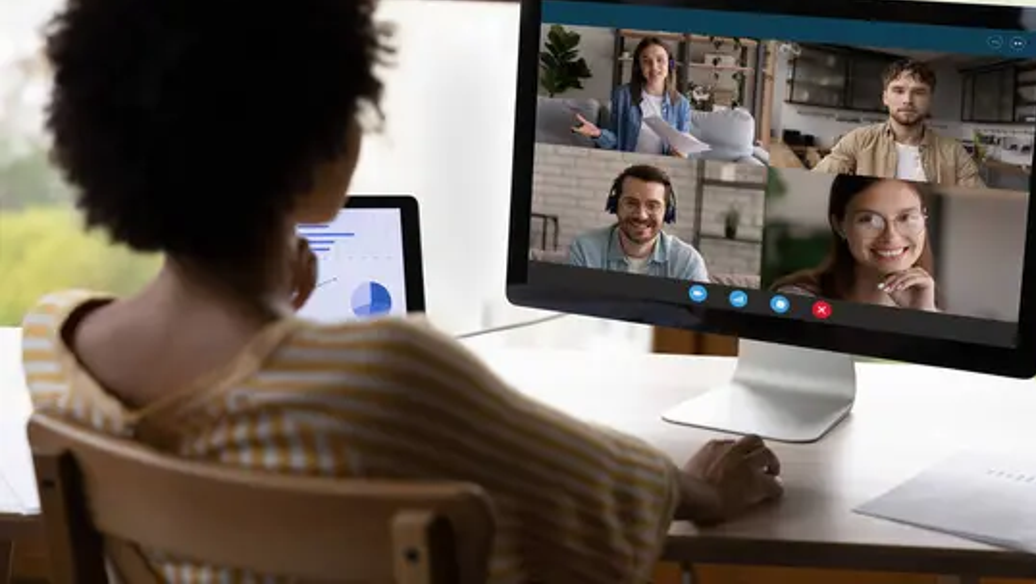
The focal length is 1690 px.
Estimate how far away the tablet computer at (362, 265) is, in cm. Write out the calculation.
Edges: (298, 232), (420, 232)
Actual size: about 15.0 cm
Size in pixels = 420 - 298 = 122 px
Depth = focal length * actual size / size in pixels = 1690 * 15.0 / 122 = 207.8 cm
